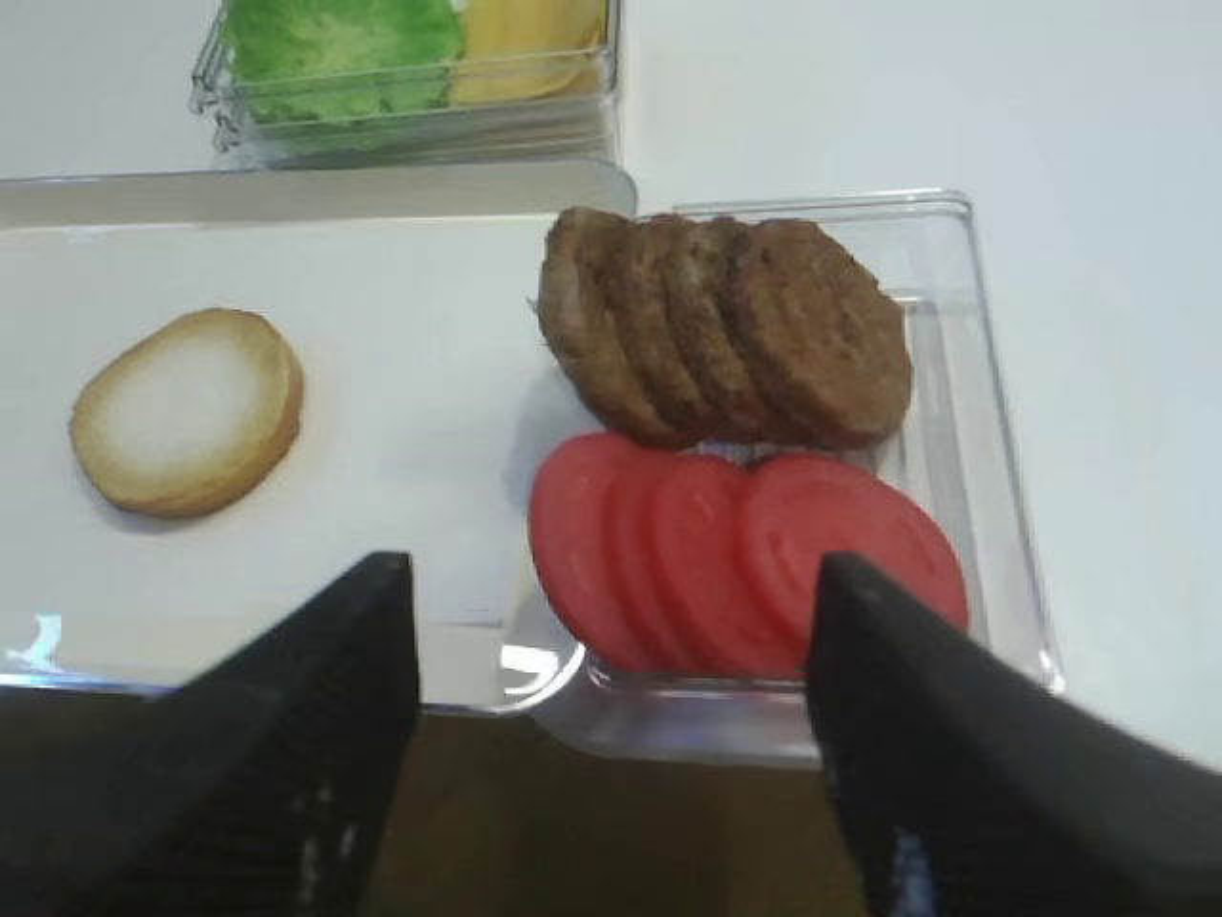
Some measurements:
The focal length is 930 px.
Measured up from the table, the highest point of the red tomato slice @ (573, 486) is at 3 inches.
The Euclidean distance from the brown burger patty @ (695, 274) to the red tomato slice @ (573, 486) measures 3 inches.
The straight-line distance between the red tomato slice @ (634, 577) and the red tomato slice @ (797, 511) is 3 inches.
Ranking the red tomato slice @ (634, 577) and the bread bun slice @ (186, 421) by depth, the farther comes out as the bread bun slice.
